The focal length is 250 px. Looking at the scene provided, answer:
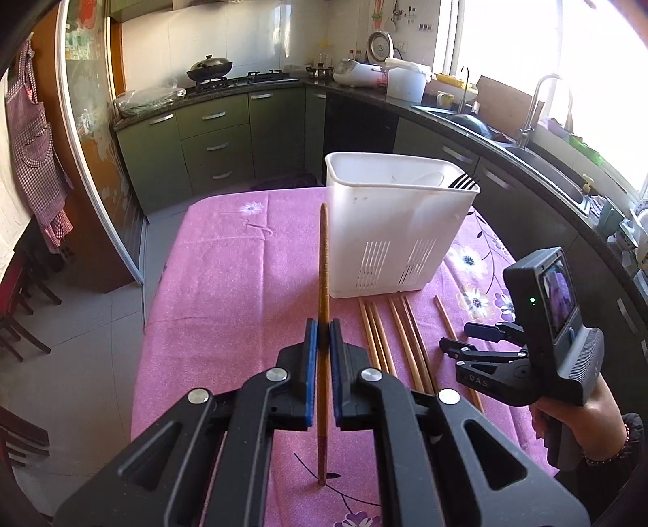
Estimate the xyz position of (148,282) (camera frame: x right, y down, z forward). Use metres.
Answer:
(-0.976, 0.094, 1.151)

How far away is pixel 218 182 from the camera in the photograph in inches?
62.70

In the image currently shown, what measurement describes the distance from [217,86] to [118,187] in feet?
2.991

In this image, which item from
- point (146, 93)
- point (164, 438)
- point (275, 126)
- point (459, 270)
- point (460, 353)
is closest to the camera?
point (164, 438)

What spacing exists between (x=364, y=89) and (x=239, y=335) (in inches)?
56.00

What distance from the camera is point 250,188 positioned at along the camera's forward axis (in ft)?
5.783

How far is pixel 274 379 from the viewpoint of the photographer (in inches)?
2.97

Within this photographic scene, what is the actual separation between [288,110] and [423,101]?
89.2cm

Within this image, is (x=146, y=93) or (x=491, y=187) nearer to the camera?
(x=491, y=187)

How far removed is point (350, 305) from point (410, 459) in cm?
24.7

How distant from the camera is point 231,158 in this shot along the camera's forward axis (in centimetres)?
151.5

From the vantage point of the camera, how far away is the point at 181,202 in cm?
153.5

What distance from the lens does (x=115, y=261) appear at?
967 mm

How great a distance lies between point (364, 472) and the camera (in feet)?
0.541

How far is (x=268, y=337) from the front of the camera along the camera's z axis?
0.845 feet

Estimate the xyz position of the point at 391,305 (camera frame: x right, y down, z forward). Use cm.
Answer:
(8.4, 4.8, 29.0)

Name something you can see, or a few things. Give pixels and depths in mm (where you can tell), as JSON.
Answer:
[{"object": "dark wooden chopstick", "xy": [322, 259]}, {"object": "white slotted utensil holder", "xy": [395, 227], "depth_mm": 214}, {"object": "purple flowered cloth", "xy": [227, 259], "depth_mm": 331}]
